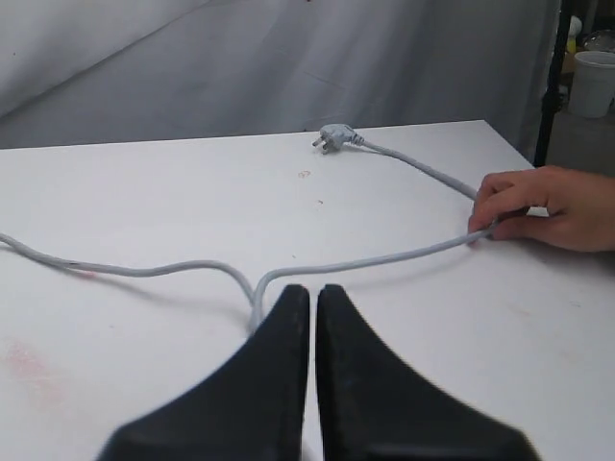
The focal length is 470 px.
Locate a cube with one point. not in this picture
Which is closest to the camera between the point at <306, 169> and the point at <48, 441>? point at <48, 441>
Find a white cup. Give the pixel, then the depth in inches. <592, 83>, 91.7 inches
